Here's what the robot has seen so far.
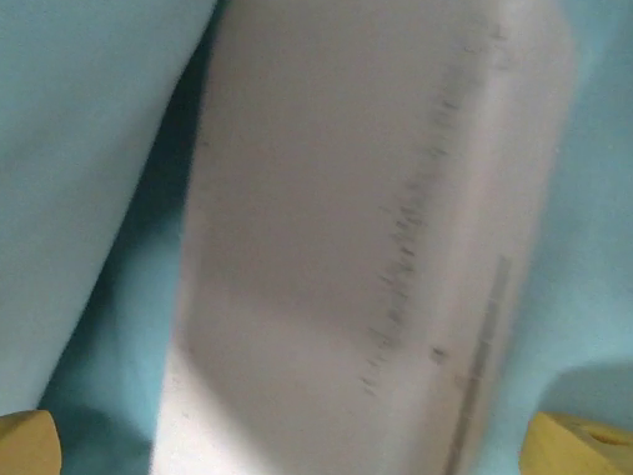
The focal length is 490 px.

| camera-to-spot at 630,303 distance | 0.08 m |
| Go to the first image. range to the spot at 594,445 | 0.08 m |
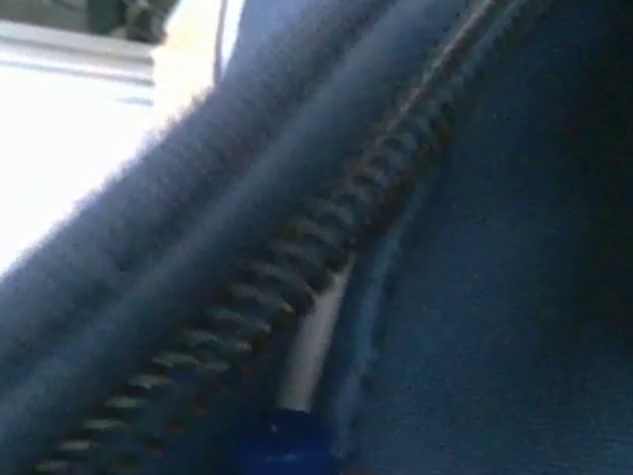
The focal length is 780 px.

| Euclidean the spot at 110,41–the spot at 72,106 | 0.09 m |
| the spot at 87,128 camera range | 0.66 m |
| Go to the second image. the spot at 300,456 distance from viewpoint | 0.08 m |
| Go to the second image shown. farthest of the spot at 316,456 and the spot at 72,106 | the spot at 72,106 |
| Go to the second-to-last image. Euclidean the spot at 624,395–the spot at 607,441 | 0.01 m |
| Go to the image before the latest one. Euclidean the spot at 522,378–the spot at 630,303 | 0.02 m |
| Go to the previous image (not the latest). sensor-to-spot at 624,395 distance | 0.08 m |
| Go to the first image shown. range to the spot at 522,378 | 0.09 m |
